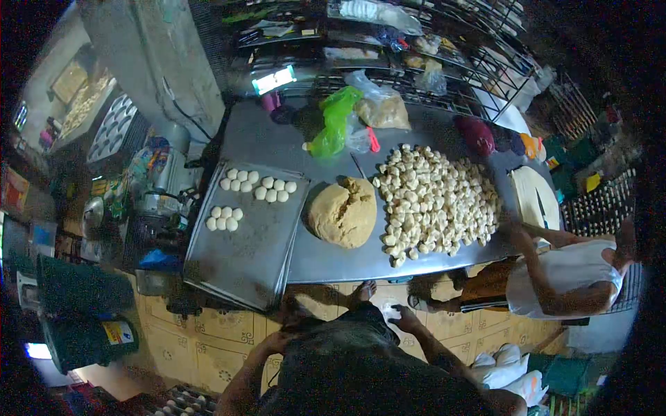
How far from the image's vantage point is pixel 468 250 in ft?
2.224

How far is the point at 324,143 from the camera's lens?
743 mm

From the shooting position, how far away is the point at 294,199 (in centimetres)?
69.2

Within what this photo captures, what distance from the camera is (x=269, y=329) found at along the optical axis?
125.9cm

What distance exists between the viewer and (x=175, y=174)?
636 millimetres

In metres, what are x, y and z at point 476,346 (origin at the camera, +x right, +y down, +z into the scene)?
(1.254, 1.110, 1.139)

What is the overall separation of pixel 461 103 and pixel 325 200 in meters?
1.098

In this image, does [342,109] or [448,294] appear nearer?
[342,109]

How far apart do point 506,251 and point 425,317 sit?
82.1 centimetres

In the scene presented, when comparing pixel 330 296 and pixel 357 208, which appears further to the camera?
pixel 330 296

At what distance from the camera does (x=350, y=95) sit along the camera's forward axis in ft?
2.587

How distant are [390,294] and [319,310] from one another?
0.502 m

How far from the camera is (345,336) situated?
0.437 metres

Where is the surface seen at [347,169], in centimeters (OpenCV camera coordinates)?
(8.9, -15.8, 79.0)

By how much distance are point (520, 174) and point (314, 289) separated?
1.466 meters

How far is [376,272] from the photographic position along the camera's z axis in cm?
67.4

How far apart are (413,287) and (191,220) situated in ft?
4.749

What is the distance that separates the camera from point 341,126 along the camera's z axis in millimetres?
727

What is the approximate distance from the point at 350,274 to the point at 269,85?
71.7 cm

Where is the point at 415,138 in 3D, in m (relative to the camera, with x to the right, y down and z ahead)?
(0.406, -0.324, 0.843)
